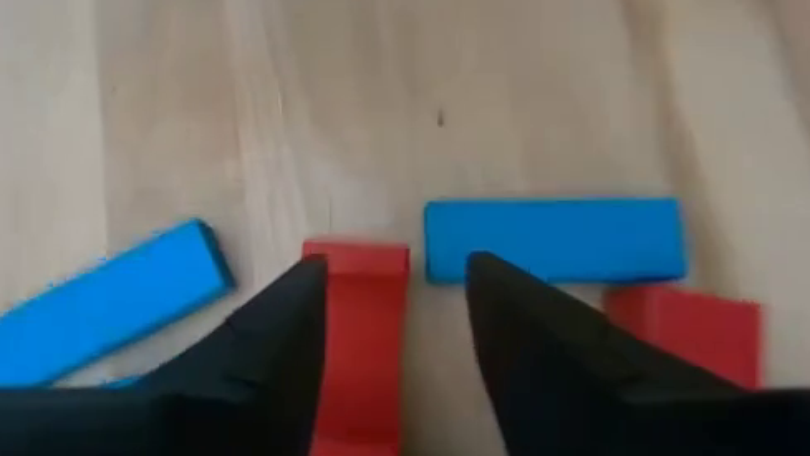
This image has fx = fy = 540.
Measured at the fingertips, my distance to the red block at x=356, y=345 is 50 mm.
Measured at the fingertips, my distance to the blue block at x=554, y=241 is 72 mm.
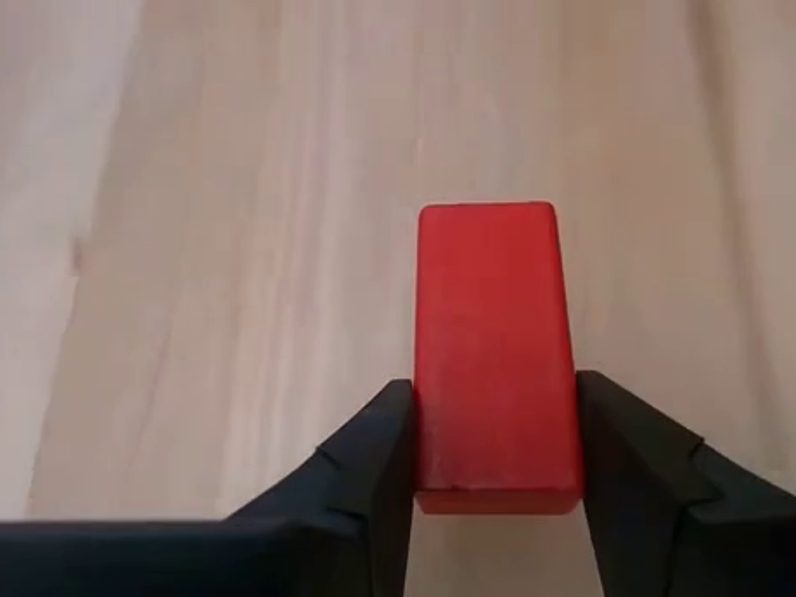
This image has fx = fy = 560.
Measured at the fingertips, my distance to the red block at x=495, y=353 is 17 mm.
